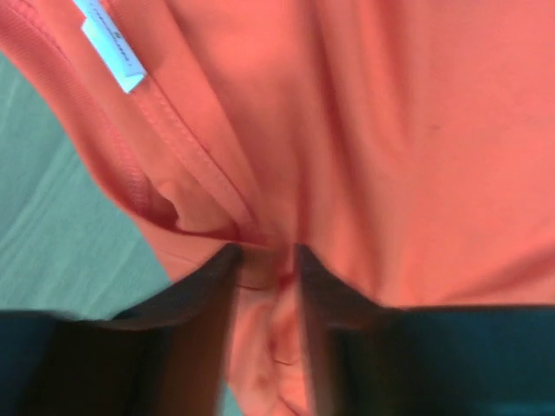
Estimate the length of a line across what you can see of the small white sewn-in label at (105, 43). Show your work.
Real size ≈ 1.0 cm
Opposite edges: (96, 50), (120, 34)
Apparent size = √((120 − 96)² + (50 − 34)²) = 29 px
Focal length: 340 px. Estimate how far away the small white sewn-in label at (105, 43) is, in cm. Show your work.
Depth = focal length × real size / apparent size = 340 × 1.0 / 29 = 11.7 cm
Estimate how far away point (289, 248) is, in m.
0.165
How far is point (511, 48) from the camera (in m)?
0.130
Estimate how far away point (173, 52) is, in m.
0.136
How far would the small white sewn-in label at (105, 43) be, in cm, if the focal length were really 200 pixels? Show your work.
Depth = focal length × real size / apparent size = 200 × 1.0 / 29 = 6.9 cm
